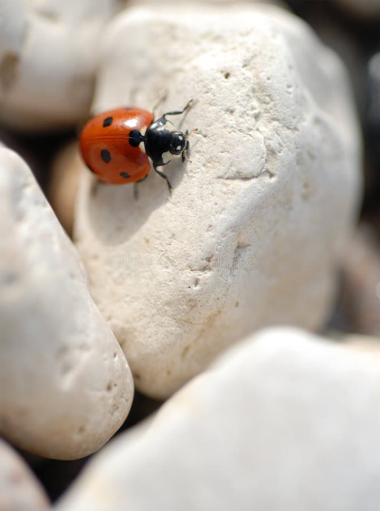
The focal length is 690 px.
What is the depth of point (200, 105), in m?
0.043
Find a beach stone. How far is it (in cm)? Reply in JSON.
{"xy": [64, 184], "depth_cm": 5.4}
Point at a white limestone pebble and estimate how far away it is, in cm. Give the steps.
Pixel: (227, 191)
Endpoints: (173, 390), (256, 7)
Size in pixels = sqrt((256 - 173)^2 + (390 - 7)^2) = 392 px
Physical size ≈ 2.5 cm
Distance from the camera = focal length * physical size / size in pixels = 690 * 2.5 / 392 = 4.4 cm
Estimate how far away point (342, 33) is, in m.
0.063
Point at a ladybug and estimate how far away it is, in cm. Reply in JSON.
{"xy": [131, 144], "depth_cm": 4.5}
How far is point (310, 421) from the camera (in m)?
0.035
